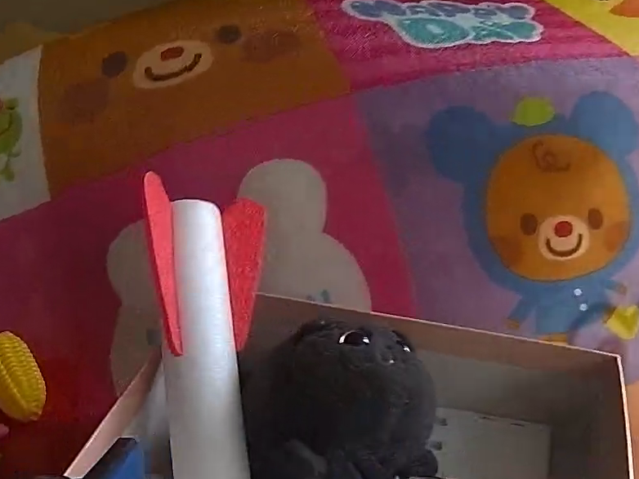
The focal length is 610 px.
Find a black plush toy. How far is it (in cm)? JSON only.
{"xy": [337, 389], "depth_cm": 20.7}
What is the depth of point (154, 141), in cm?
34.7
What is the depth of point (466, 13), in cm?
36.7
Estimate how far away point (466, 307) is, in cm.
30.3
